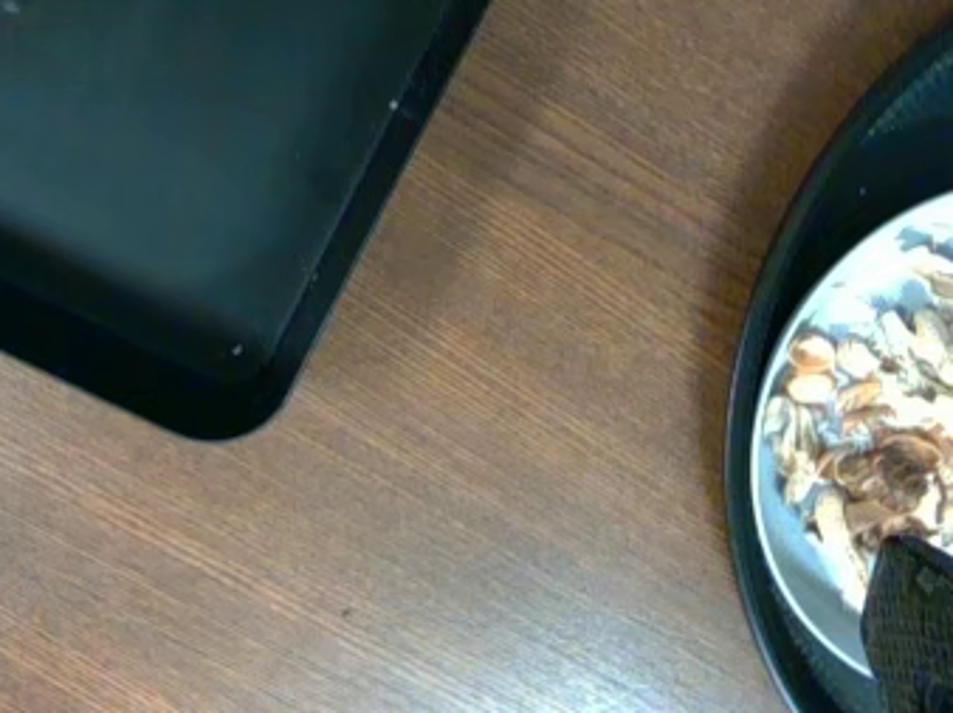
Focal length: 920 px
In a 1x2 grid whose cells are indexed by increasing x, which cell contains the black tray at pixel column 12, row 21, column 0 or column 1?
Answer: column 0
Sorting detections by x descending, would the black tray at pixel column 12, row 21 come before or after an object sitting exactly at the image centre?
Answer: after
